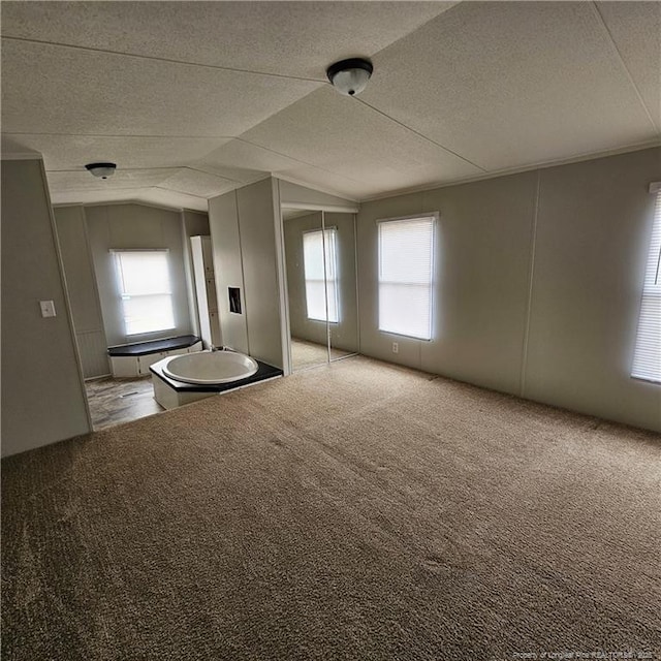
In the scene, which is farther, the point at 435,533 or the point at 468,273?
the point at 468,273

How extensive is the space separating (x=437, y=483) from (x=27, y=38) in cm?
293

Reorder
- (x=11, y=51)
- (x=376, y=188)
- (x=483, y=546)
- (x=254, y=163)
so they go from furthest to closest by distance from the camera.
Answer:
(x=376, y=188) → (x=254, y=163) → (x=483, y=546) → (x=11, y=51)

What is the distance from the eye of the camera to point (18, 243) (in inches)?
104

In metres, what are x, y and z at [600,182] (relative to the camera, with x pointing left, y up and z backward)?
(-2.15, 1.18, -2.82)

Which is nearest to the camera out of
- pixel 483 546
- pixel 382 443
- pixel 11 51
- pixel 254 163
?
pixel 11 51

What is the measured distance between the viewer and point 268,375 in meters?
4.27

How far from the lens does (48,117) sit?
206 cm

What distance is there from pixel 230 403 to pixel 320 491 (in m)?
1.72

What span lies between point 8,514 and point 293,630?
193 cm

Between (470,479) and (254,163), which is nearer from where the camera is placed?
(470,479)

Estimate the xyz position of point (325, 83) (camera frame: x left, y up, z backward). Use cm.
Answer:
(3, 146, -209)

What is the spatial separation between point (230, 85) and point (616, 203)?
2916mm

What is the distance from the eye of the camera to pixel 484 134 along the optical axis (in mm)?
2670

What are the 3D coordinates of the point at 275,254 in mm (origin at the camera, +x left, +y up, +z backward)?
(636, 874, -4078)

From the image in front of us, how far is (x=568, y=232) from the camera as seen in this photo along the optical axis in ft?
9.97

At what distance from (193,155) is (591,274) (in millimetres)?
3684

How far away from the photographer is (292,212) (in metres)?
5.47

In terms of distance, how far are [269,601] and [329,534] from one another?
1.48ft

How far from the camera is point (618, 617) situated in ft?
4.63

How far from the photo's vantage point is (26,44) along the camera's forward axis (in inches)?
54.4

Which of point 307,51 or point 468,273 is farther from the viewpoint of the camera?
point 468,273

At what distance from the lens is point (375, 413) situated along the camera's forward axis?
10.9 feet
